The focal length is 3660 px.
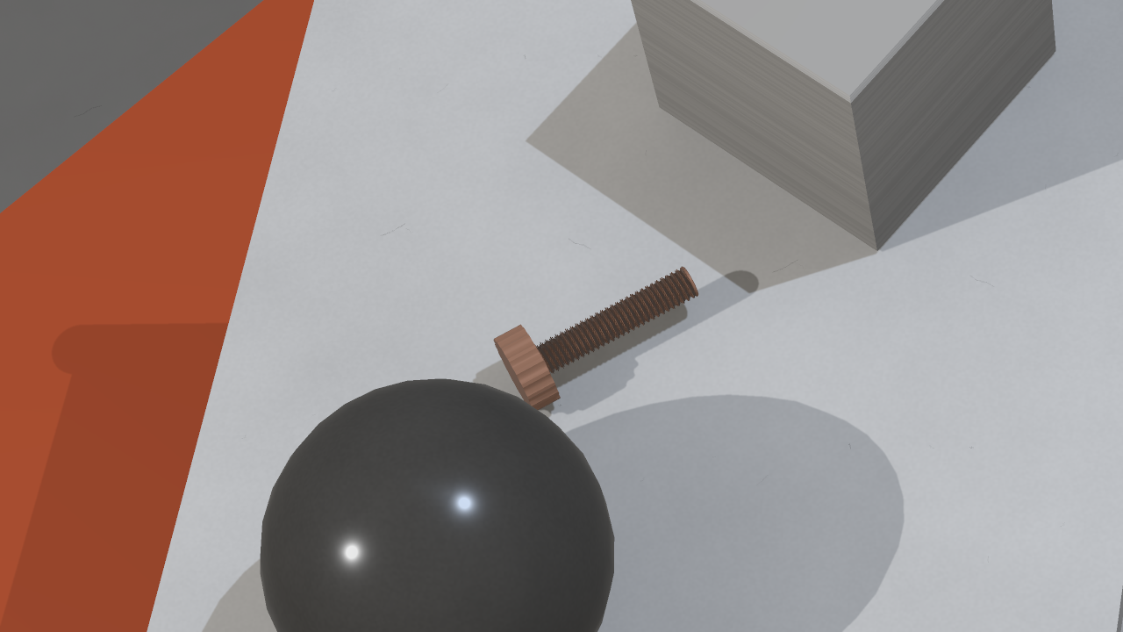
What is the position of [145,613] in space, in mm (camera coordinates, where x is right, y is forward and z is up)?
(-109, 954, -77)

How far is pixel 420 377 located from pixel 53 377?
1.233 ft

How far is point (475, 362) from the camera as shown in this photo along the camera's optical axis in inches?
24.96

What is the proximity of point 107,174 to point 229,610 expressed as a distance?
0.42m

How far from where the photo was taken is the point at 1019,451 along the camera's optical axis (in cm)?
60.9

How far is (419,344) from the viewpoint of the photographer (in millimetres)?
638

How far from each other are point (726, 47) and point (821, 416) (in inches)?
2.54

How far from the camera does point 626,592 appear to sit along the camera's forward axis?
23.95 inches

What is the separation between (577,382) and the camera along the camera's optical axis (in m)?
0.63

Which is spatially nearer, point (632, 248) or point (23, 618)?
point (632, 248)

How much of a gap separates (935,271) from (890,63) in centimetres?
5.0

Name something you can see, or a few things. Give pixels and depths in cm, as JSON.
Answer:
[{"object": "bolt", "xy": [585, 336], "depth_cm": 62.2}]

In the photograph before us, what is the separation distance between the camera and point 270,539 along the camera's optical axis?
1.882ft

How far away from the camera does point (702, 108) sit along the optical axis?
2.091ft

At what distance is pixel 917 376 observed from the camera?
2.030 feet

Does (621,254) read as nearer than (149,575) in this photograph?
Yes

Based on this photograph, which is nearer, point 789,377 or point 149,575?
point 789,377

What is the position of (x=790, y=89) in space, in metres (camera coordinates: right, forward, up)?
(0.038, 0.602, 0.037)
